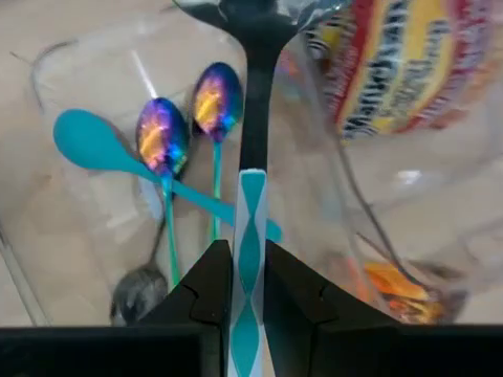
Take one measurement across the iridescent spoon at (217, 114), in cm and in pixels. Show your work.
Real size ≈ 9.1 cm
Endpoints: (217, 62), (217, 198)
Size in the image = 198 - 62 = 136 px
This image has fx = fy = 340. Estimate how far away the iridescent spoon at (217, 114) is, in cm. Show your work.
Depth = focal length * real size / size in the image = 340 * 9.1 / 136 = 22.8 cm
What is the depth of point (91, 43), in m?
0.231
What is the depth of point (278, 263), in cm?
8.6
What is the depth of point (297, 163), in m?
0.249
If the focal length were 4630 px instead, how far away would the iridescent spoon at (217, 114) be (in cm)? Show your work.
Depth = focal length * real size / size in the image = 4630 * 9.1 / 136 = 309.8 cm
